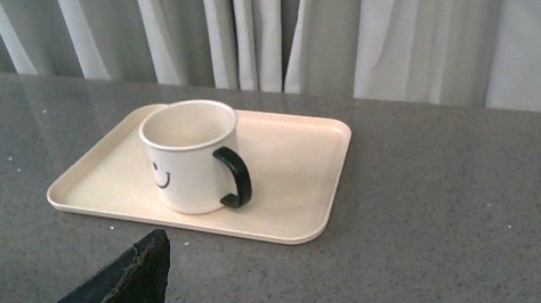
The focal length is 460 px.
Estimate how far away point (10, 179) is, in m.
0.53
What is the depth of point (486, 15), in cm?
59.6
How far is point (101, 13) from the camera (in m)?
0.71
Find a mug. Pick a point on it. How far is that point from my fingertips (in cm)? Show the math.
Where the fingertips would meet: at (356, 245), depth ≈ 10.0 cm
Mug: at (212, 186), depth ≈ 44.0 cm
Forward = object depth - fingertip depth = 44.0 - 10.0 = 34.0 cm
Right of the fingertips ≈ -11.2 cm
Down from the fingertips ≈ 1.9 cm
Straight-line distance = sqrt(forward^2 + right^2 + down^2) = sqrt(34.0^2 + (-11.2)^2 + 1.9^2) = 35.8 cm
